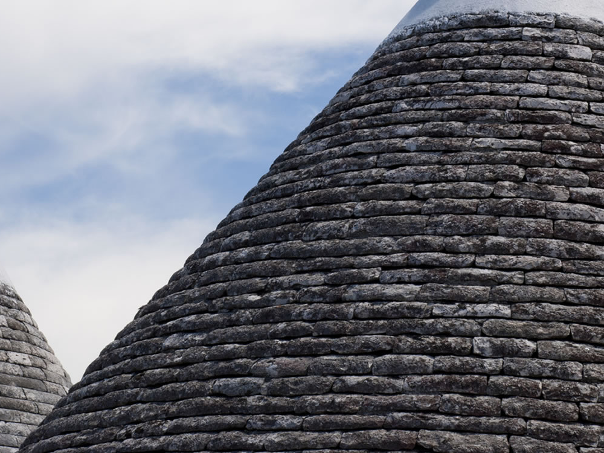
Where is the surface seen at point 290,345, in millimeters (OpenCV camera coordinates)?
(-66, 695, 8728)

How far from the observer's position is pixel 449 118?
31.9 ft

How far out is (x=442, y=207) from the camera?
29.8 feet

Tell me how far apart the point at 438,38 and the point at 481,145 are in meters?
1.47

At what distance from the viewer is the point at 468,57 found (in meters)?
10.3

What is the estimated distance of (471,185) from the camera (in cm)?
916

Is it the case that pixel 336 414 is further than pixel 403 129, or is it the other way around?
pixel 403 129

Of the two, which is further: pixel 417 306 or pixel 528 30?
pixel 528 30

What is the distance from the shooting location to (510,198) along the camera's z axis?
9038 mm

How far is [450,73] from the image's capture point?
10148mm

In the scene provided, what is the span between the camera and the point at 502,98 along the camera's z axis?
32.2 ft

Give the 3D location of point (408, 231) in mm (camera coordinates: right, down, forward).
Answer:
(644, 31, 9029)

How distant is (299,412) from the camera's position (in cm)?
839

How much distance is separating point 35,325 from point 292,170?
712 centimetres

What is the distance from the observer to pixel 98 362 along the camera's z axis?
1027 centimetres

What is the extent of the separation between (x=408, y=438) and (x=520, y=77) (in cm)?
304

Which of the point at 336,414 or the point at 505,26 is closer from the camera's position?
the point at 336,414

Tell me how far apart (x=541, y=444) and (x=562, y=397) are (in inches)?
13.5

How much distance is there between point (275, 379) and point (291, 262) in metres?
0.94

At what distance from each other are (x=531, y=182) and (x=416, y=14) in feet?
7.77

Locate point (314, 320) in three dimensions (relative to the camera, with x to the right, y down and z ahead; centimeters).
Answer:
(8, 55, 879)
